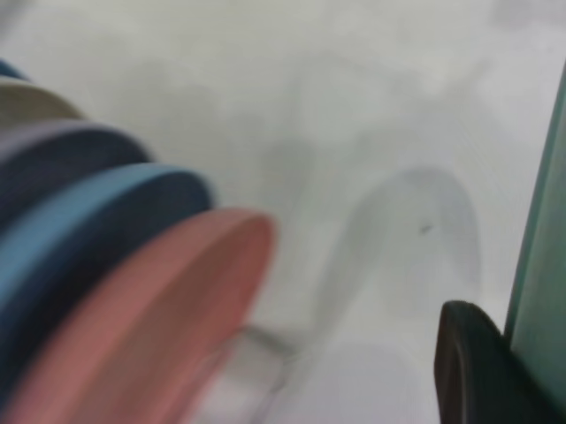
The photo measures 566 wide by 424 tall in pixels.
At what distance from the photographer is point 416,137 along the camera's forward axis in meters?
0.398

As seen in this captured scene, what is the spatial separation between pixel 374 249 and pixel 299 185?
70 millimetres

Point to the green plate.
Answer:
[544, 265]

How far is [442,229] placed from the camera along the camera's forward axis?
383 millimetres

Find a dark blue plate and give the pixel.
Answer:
[53, 159]

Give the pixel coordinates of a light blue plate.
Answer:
(89, 221)

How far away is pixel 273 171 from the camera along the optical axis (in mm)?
388

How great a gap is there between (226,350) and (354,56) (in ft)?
0.771

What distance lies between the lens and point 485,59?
41.7cm

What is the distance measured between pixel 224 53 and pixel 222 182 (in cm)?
10.1

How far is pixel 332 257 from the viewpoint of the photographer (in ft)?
1.232

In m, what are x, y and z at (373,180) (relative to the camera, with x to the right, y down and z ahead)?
(0.061, -0.027, 0.389)

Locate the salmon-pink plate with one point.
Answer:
[168,318]

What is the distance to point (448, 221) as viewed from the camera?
1.262ft

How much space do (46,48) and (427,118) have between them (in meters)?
0.287

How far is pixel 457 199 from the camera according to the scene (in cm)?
38.9

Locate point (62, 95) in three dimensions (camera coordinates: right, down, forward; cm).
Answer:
(-16.4, -8.9, 39.6)

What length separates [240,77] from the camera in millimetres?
405
